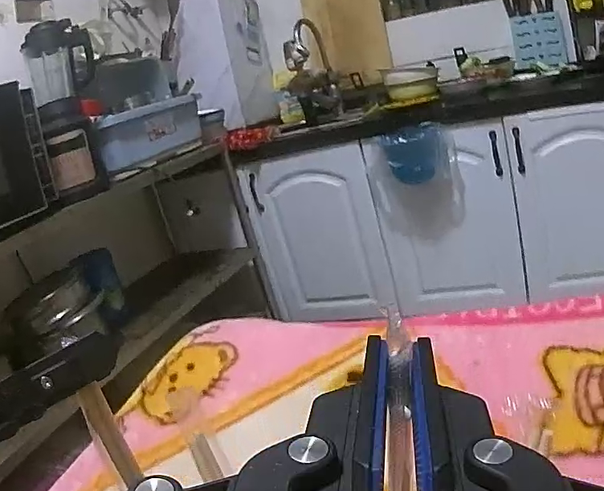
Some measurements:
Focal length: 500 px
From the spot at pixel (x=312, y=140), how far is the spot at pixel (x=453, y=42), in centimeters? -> 70.3 centimeters.
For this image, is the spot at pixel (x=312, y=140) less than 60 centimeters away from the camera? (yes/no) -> No.
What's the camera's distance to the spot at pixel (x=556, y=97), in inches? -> 43.9 inches.
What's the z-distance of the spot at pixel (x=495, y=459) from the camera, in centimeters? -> 7.3 centimeters.
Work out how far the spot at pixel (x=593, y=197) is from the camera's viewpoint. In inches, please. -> 45.7 inches.
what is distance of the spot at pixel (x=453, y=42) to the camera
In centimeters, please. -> 165.0 centimeters.
